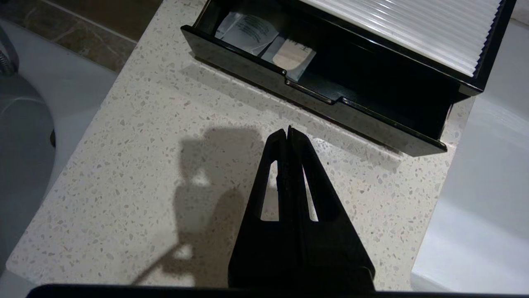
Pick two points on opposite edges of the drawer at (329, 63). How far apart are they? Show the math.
Real span ≈ 7.5 cm
Edge pixels: (310, 111), (346, 23)
Span in the image = sqrt((346 - 310)^2 + (111 - 23)^2) = 95 px
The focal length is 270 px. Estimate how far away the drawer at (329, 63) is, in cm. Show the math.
Distance from the camera = focal length * real span / span in the image = 270 * 7.5 / 95 = 21.3 cm
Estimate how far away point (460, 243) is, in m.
0.358
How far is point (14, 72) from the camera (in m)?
0.498
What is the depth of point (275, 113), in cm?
24.7
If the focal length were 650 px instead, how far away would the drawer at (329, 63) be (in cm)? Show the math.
Distance from the camera = focal length * real span / span in the image = 650 * 7.5 / 95 = 51.3 cm
